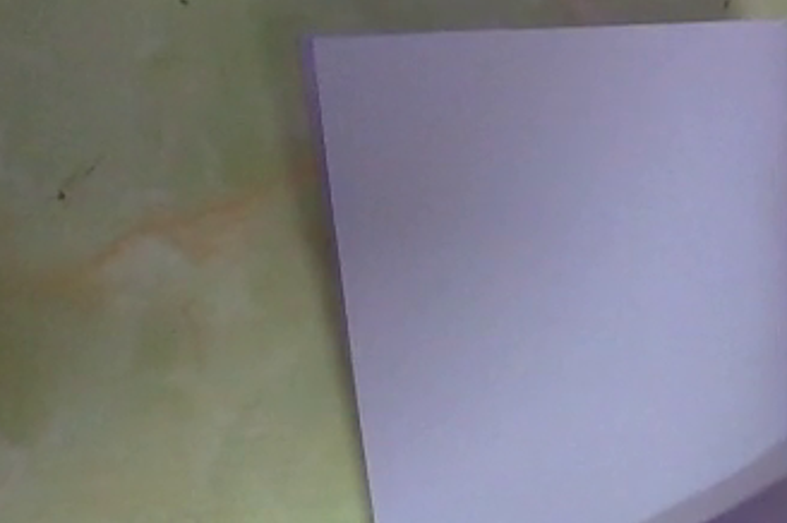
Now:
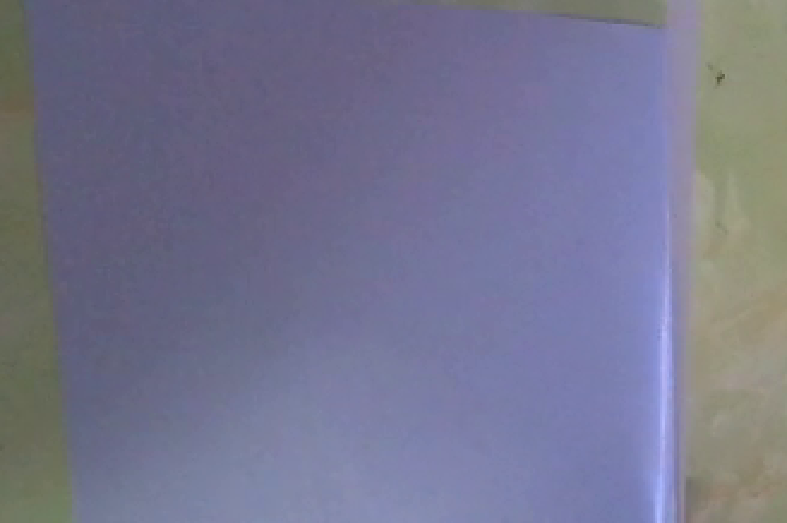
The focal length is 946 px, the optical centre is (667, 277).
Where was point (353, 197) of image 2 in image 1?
[501, 217]
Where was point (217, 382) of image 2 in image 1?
[428, 377]
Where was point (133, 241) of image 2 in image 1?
[354, 280]
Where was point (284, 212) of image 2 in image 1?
[453, 238]
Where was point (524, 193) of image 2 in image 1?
[627, 187]
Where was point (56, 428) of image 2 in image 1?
[327, 427]
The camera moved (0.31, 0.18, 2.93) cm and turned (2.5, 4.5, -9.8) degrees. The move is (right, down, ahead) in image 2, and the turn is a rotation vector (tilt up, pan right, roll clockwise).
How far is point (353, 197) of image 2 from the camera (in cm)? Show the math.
Match in image 1: (501, 217)
Lens distortion: small
Corrected for the turn = (501, 217) rotated by (-2.5, -4.5, 9.8) degrees = (433, 223)
Disparity in x = 433 − 353 = 80 px
Pixels from centre = 433 − 667 = -234 px
Depth = (focal length × move right − pixels from centre × move ahead) ÷ disparity = (946 × 0.31 − (-234) × 2.93) ÷ 80 = (293.26 − (-685.62)) ÷ 80 = 978.88 ÷ 80 = 12.2 cm
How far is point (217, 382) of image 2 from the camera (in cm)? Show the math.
Match in image 1: (428, 377)
Lens distortion: small
Corrected for the turn = (428, 377) rotated by (-2.5, -4.5, 9.8) degrees = (329, 372)
Disparity in x = 329 − 217 = 112 px
Pixels from centre = 329 − 667 = -338 px
Depth = (focal length × move right − pixels from centre × move ahead) ÷ disparity = (946 × 0.31 − (-338) × 2.93) ÷ 112 = (293.26 − (-990.34)) ÷ 112 = 1283.6 ÷ 112 = 11.5 cm
